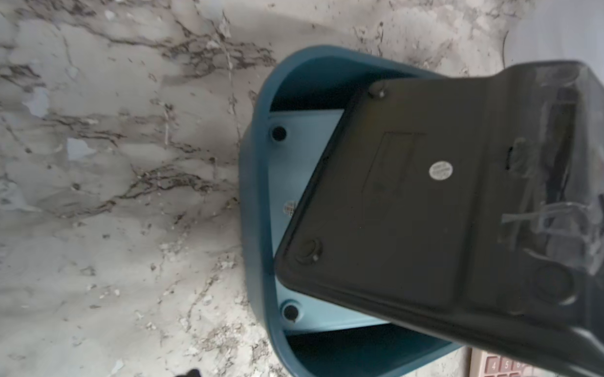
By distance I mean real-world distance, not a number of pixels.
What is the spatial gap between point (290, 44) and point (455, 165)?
0.533 ft

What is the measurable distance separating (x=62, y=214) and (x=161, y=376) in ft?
0.288

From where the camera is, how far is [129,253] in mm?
178

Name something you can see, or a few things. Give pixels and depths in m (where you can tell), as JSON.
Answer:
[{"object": "pale blue calculator", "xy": [302, 136], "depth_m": 0.185}, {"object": "blue storage box", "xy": [255, 191]}]

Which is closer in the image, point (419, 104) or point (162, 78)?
point (419, 104)

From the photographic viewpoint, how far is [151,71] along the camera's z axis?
19.4cm

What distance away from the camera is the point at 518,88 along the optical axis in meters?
0.113

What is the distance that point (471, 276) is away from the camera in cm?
8.7

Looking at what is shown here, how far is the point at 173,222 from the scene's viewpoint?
18.9 centimetres

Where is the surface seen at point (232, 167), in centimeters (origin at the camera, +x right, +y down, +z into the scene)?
(-4.0, -1.1, 20.8)

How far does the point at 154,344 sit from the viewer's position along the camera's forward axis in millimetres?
178

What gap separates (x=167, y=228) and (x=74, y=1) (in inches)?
4.38

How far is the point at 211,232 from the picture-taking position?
0.197 meters

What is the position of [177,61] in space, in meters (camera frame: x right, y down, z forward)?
(-0.067, -0.066, 0.201)

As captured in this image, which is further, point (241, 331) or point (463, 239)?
point (241, 331)

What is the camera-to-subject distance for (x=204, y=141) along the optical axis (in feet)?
0.663

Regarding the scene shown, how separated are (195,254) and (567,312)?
0.172 metres

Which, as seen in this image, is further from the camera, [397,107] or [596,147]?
[397,107]
